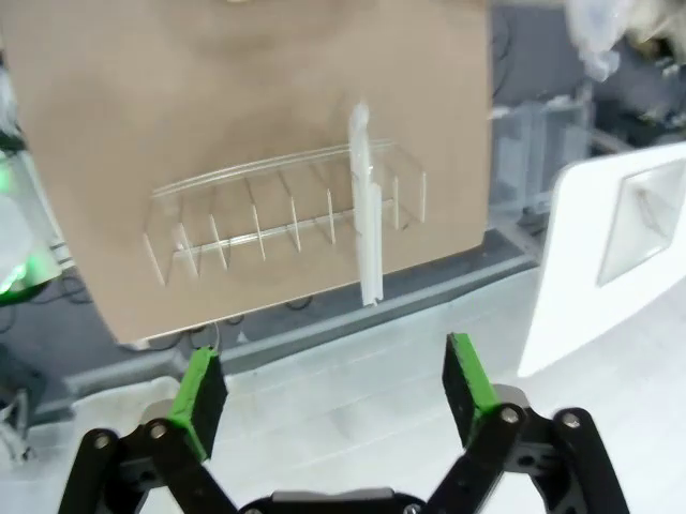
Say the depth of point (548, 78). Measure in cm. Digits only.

143

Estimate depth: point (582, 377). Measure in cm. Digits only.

139

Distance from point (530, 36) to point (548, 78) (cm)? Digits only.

22

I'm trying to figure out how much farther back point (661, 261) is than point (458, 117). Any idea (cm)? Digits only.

44

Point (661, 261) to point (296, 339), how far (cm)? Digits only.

152

